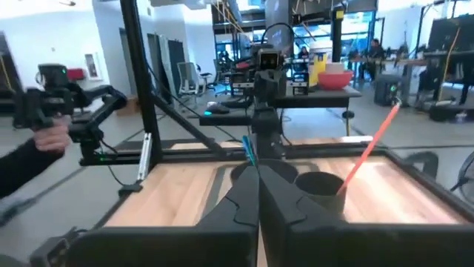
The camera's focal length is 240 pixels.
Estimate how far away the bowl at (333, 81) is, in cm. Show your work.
Actual size ≈ 12.6 cm
Edge pixels: (318, 80), (349, 80)
Apparent size = 349 − 318 = 31 px
Depth = focal length × actual size ÷ apparent size = 240 × 12.6 ÷ 31 = 97.5 cm
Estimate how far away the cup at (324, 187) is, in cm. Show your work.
Actual size ≈ 7.8 cm
Edge pixels: (304, 173), (344, 202)
Apparent size = √((344 − 304)² + (202 − 173)²) = 49 px
Depth = focal length × actual size ÷ apparent size = 240 × 7.8 ÷ 49 = 38.2 cm
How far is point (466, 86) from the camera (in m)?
3.52
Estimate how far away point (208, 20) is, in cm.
507.0
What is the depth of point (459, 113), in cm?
338.1
